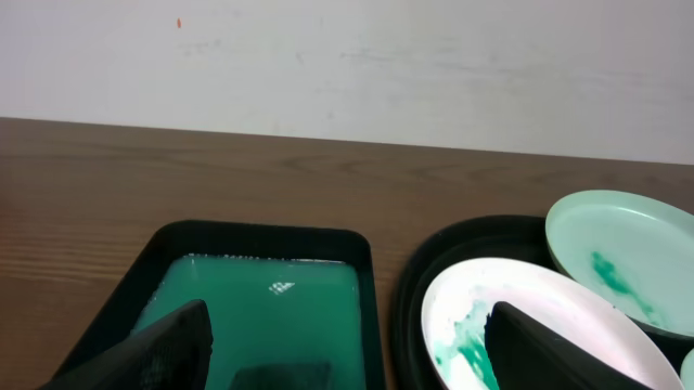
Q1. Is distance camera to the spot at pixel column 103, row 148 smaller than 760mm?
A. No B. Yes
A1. B.

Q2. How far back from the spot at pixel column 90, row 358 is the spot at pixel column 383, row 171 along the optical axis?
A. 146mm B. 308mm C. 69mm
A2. B.

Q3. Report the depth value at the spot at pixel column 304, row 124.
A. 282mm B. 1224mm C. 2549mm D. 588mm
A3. D.

